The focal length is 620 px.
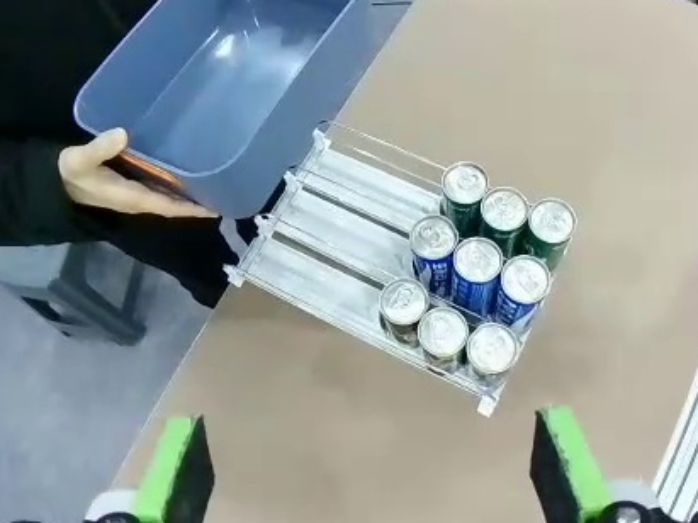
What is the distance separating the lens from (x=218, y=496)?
71.3 centimetres

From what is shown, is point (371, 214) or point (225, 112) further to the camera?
point (371, 214)

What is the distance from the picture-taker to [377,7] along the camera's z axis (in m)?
2.152

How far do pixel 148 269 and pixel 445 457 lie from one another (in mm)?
1396

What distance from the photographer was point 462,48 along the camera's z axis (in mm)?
885

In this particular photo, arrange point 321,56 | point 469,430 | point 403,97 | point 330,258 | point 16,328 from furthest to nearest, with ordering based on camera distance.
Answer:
point 16,328
point 403,97
point 330,258
point 469,430
point 321,56

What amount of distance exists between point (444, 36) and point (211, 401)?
0.638m

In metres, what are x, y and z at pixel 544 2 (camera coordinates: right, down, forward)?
(0.317, -0.420, 0.896)

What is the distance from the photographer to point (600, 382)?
691 mm

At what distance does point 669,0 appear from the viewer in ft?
2.843

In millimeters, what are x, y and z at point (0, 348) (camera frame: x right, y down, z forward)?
(-1180, 307, 1825)

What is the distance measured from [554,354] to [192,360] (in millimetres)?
462

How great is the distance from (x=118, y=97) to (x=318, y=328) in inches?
14.71

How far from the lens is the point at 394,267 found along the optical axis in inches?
30.51

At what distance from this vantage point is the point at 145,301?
1815mm

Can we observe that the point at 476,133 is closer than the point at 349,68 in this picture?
No

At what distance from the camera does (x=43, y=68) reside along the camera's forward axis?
0.566m

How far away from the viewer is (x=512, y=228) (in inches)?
24.68

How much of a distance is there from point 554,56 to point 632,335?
0.436m

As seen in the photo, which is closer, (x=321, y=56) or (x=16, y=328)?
(x=321, y=56)

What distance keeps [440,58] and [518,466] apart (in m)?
0.594

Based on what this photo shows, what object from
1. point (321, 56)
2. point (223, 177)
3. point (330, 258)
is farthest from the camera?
point (330, 258)

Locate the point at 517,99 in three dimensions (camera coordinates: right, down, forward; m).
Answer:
(0.244, -0.235, 0.841)
